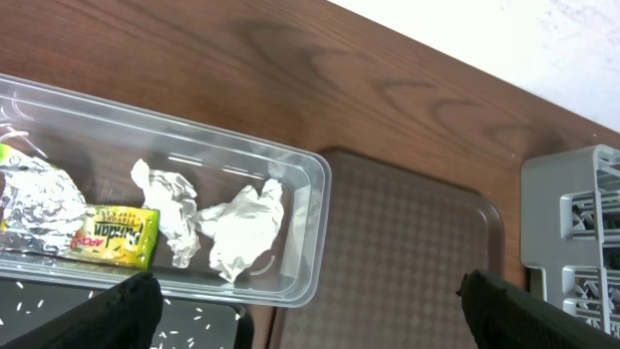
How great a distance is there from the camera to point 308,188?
0.318m

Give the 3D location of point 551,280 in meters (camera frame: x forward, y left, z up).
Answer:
(0.427, -0.319, -0.140)

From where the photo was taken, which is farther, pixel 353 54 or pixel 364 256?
pixel 353 54

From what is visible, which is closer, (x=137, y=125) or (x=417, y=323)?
(x=137, y=125)

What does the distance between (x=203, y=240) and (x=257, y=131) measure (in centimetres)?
13.8

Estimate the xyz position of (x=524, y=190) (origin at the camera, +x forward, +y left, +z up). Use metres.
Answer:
(0.501, -0.331, -0.024)

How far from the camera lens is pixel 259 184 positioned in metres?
0.371

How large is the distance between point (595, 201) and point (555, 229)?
59 millimetres

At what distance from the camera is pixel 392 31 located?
1.607ft

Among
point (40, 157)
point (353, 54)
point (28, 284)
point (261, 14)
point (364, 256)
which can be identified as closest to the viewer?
point (28, 284)

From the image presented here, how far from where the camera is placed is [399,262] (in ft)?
1.342

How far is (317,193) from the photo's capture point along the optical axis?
0.977ft

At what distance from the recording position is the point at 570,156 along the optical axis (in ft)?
1.492

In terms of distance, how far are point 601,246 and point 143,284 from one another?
50.1 centimetres

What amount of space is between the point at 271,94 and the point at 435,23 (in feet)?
0.865

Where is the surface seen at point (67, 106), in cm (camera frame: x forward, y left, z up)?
(25.5, 19.3, 5.4)

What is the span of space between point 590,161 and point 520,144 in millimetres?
110

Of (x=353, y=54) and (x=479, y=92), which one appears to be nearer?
(x=353, y=54)

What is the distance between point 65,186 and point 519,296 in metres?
0.329

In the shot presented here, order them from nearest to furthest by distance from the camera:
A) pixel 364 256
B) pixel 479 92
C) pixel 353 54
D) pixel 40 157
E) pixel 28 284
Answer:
1. pixel 28 284
2. pixel 40 157
3. pixel 364 256
4. pixel 353 54
5. pixel 479 92

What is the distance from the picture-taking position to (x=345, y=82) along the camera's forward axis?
443 mm

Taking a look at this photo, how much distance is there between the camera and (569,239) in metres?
0.425

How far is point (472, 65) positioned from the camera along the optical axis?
20.79 inches
